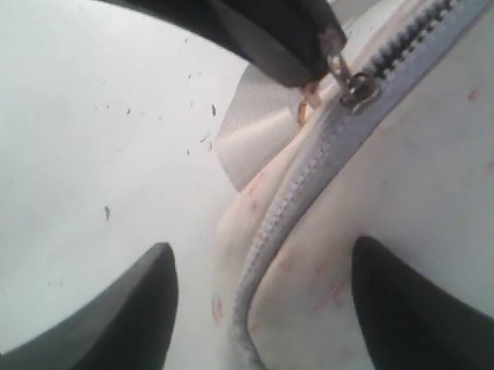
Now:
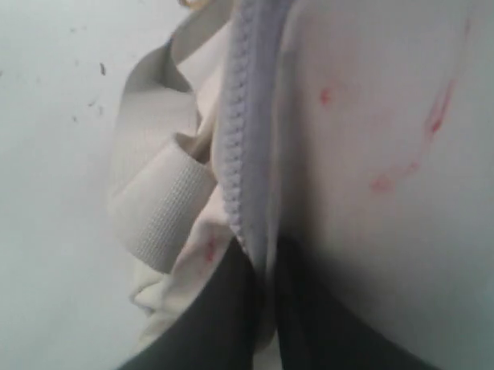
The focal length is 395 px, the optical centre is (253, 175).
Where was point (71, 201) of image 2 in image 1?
[182, 234]
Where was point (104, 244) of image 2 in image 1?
[209, 275]
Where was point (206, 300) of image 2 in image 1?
on the gripper
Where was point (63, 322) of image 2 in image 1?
hidden
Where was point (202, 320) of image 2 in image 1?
on the gripper
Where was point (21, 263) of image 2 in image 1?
hidden
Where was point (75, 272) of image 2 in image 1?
[181, 298]
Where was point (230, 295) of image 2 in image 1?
on the gripper
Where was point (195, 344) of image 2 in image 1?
on the gripper
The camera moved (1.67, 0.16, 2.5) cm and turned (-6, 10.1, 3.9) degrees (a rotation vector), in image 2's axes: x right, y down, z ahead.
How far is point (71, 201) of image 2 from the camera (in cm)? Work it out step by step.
Same point in image 1: (182, 234)
Lens distortion: small
Corrected for the turn = (182, 234) rotated by (6, -10.1, -3.9) degrees = (111, 201)
Shift in x = 111 - 71 = 40 px
Pixels from centre = 111 - 253 = -142 px
Depth = (focal length · move right - pixels from centre · move ahead) / shift = (395 · 1.67 - (-142) · 2.5) / 40 = (659.65 - (-355)) / 40 = 1014.65 / 40 = 25.4 cm
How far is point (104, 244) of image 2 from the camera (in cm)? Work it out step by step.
Same point in image 1: (209, 275)
Lens distortion: small
Corrected for the turn = (209, 275) rotated by (6, -10.1, -3.9) degrees = (144, 240)
Shift in x = 144 - 104 = 40 px
Pixels from centre = 144 - 253 = -109 px
Depth = (focal length · move right - pixels from centre · move ahead) / shift = (395 · 1.67 - (-109) · 2.5) / 40 = (659.65 - (-272.5)) / 40 = 932.15 / 40 = 23.3 cm
